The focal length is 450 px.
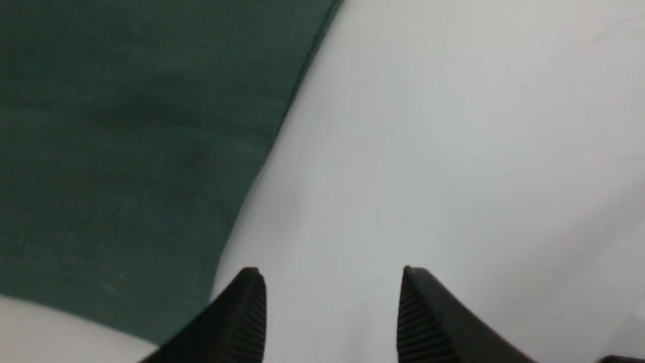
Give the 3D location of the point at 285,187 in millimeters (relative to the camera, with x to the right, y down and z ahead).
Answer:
(-13, 0, 150)

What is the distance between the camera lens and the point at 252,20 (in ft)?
0.418

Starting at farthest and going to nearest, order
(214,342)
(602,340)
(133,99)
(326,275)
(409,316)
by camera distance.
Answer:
(602,340)
(326,275)
(133,99)
(409,316)
(214,342)

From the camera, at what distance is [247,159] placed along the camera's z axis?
14.4cm

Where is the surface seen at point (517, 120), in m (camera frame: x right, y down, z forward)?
(0.066, -0.023, 0.156)

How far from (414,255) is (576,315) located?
0.281 feet

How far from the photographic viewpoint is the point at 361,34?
0.436 ft

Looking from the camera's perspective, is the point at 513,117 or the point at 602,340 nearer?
the point at 513,117

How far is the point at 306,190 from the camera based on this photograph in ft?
0.500

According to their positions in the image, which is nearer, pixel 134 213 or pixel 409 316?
pixel 409 316

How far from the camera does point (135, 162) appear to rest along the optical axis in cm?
14.0

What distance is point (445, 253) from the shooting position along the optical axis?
0.579 ft

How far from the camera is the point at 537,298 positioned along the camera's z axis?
193mm

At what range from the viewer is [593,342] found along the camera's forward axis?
0.211 metres

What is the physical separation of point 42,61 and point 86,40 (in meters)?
0.015

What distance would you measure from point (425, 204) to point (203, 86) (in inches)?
3.41

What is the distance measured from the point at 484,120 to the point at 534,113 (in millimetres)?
18

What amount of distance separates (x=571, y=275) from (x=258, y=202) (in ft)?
0.440

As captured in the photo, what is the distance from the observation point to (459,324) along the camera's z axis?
87 mm

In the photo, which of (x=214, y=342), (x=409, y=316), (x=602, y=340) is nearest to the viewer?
(x=214, y=342)

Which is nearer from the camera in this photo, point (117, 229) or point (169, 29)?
point (169, 29)

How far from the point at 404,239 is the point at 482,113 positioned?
53 mm

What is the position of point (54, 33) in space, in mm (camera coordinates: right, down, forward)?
(-73, -41, 123)
